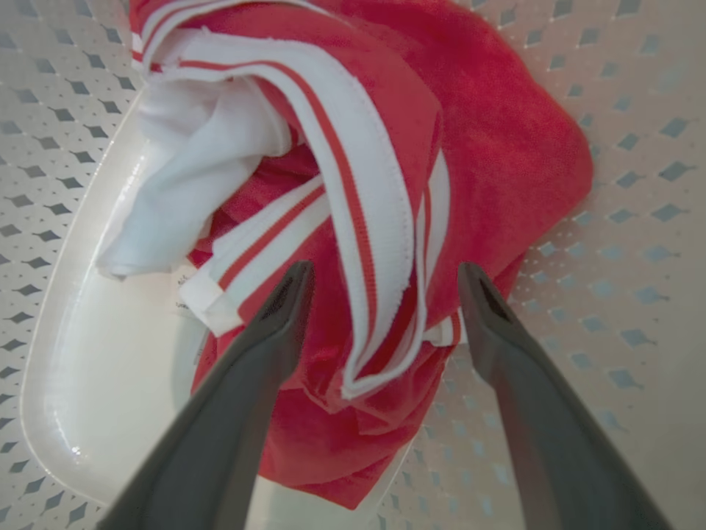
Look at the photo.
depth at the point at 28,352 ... 15 cm
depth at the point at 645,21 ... 10 cm
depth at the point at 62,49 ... 11 cm
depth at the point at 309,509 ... 20 cm
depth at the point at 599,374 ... 12 cm
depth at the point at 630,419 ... 11 cm
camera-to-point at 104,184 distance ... 16 cm
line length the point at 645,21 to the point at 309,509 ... 25 cm
